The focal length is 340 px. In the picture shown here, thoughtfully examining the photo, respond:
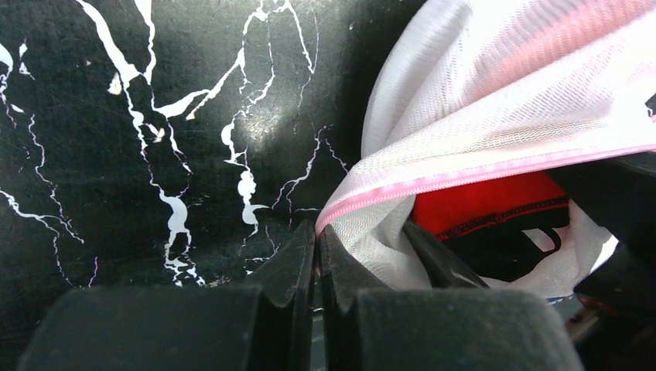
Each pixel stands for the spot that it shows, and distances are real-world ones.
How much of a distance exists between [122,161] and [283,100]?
72 millimetres

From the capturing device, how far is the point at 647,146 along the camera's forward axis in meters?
0.129

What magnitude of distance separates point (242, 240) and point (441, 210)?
0.111m

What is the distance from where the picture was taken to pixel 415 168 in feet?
0.402

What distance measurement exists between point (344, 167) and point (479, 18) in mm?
89

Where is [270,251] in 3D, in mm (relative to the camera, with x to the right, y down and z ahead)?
(-28, 34, 180)

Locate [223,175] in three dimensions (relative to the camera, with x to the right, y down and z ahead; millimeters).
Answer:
(-45, -6, 153)

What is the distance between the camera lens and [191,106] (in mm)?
137

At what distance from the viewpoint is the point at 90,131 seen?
0.126 m

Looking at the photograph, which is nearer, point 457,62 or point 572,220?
point 457,62

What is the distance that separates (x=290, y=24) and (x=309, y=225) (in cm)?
8.4

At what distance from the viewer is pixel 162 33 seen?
0.403 feet

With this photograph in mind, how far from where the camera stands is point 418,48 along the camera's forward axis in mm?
145

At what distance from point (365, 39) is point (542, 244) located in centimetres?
15.8

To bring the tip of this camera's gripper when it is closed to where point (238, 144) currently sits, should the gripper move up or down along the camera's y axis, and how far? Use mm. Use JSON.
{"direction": "up", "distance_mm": 38}

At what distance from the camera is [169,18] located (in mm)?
122

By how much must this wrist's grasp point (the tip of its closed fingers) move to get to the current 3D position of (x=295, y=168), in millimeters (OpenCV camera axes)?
(-11, -28, 17)

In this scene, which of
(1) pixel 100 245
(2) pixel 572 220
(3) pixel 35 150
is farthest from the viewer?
(2) pixel 572 220

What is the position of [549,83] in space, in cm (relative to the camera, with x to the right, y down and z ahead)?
(8.3, -3.8, 12.1)

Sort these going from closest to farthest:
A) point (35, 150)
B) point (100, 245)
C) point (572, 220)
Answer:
point (35, 150)
point (100, 245)
point (572, 220)

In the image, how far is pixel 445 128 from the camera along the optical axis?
12.5 cm

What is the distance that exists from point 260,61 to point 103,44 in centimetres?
5.7

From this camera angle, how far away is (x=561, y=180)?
0.564ft

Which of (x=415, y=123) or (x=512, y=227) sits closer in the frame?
(x=415, y=123)

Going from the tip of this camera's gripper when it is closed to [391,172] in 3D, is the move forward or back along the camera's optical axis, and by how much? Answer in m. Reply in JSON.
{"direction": "back", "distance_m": 0.026}

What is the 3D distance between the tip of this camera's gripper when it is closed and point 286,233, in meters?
0.035

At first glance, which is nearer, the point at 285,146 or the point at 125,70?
the point at 125,70
